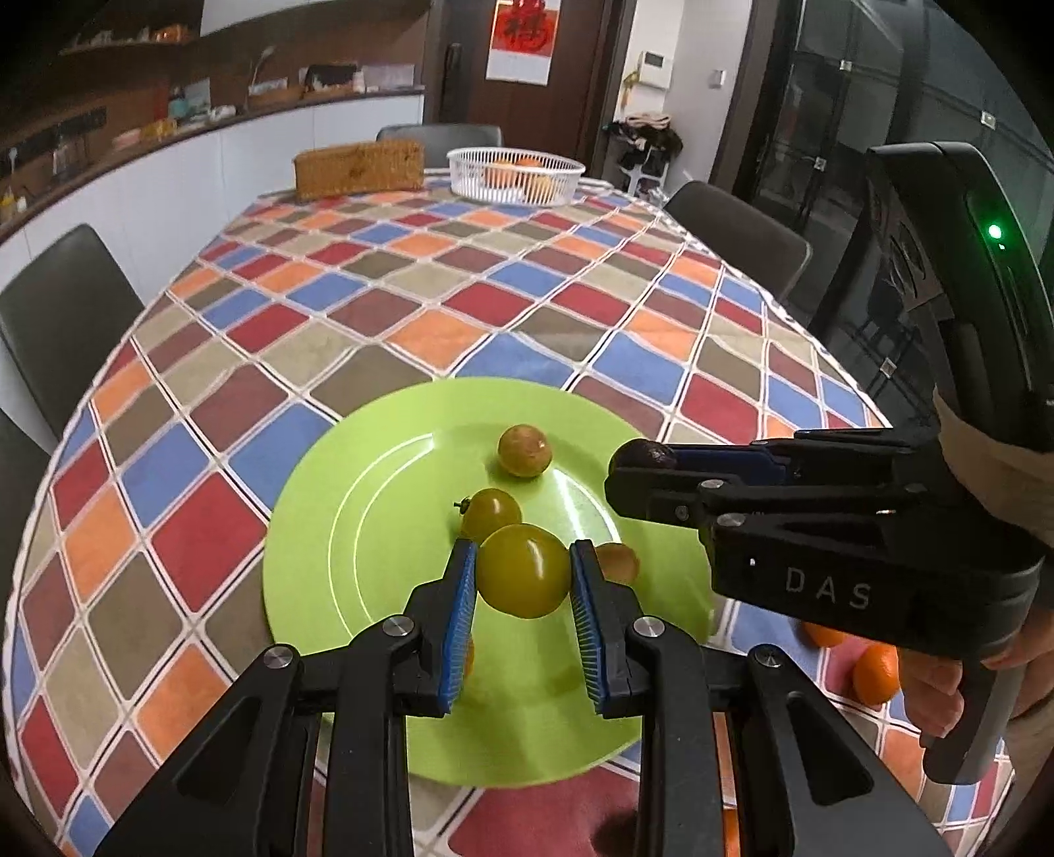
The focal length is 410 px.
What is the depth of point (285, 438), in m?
0.228
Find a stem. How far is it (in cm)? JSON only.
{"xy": [462, 507], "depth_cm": 18.9}
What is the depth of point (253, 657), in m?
0.140
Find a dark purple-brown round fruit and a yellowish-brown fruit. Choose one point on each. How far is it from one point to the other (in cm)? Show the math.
Dark purple-brown round fruit: at (649, 454), depth ≈ 14.6 cm
Yellowish-brown fruit: at (523, 450), depth ≈ 21.1 cm
Gap in the image plane ≈ 4.7 cm
Depth gap = 21.1 - 14.6 = 6.5 cm
Straight-line distance = √(gap in the image plane² + depth gap²) = √(4.7² + 6.5²) = 8.0 cm
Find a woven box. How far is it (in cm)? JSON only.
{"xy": [359, 168], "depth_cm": 57.7}
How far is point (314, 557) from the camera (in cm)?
16.7
